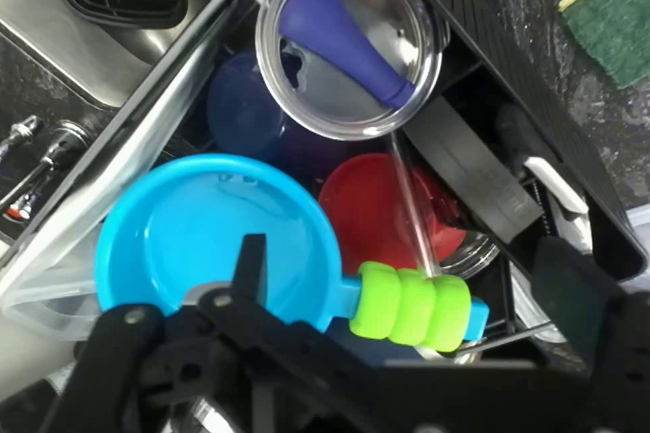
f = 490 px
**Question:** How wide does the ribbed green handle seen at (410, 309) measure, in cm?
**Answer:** 3.7 cm

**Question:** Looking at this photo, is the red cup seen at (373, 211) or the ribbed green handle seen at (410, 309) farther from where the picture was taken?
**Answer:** the red cup

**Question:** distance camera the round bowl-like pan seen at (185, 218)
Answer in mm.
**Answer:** 271 mm

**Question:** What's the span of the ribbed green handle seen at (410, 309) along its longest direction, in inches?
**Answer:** 2.1 in

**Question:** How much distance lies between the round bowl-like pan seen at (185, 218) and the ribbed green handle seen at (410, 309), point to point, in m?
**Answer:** 0.129 m

